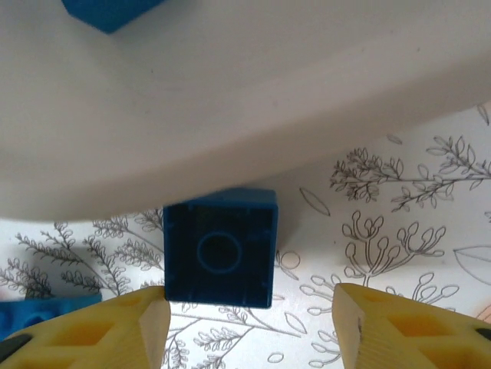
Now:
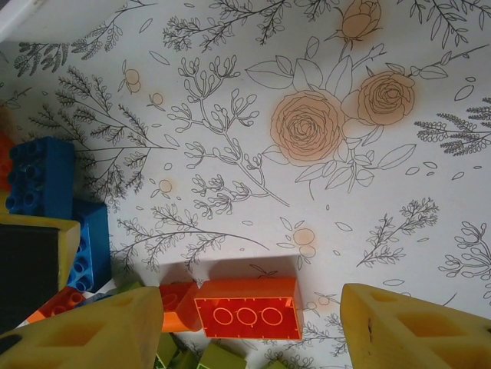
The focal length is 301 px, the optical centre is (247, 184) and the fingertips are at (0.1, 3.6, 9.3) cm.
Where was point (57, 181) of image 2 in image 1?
out of view
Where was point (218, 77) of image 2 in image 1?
[406, 251]
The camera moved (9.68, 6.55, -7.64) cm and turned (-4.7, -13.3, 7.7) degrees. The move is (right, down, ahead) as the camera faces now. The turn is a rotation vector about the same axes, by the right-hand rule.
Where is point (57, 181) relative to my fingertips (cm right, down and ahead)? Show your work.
Match in image 1: out of view, so can't triangulate
Depth by eye ~ 18.9 cm
Right of the camera ~ -12.1 cm
Down from the camera ~ -0.2 cm
From the fingertips = (right, down, depth) - fingertips = (-12.1, -0.2, 18.9) - (0.1, 3.6, 9.3) = (-12.2, -3.8, 9.6) cm
Between the fingers? no
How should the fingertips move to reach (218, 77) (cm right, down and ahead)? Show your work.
Match in image 1: (406, 251)
Lens distortion: small
With the camera's turn undone = (406, 251) rotated by (4.7, 13.3, -7.7) degrees = (514, 204)
Parallax in x = 514 - 218 = 296 px
Pixels from centre = 514 - 247 = 267 px
Depth = (focal length * move right - pixels from centre * move ahead) / parallax = (301 * 9.68 - 267 * (-7.64)) / 296 = (2913.68 - (-2039.88)) / 296 = 4953.56 / 296 = 16.7 cm
Right of the camera = (x - centre x) * depth / focal length = (218 - 247) * 16.7 / 301 = -1.6 cm
Down from the camera = (y - centre y) * depth / focal length = (77 - 184) * 16.7 / 301 = -5.9 cm
From the fingertips = (right, down, depth) - fingertips = (-1.6, -5.9, 16.7) - (0.1, 3.6, 9.3) = (-1.7, -9.5, 7.4) cm
Between the fingers? no
